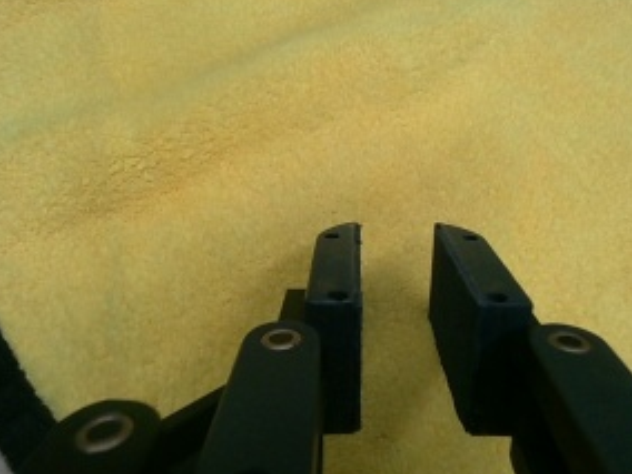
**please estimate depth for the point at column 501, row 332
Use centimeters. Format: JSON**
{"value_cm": 7.0}

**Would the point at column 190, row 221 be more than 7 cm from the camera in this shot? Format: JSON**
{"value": true}

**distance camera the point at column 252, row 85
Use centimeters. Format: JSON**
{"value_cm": 12.7}

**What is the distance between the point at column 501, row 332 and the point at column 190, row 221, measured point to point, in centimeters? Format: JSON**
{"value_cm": 7.1}

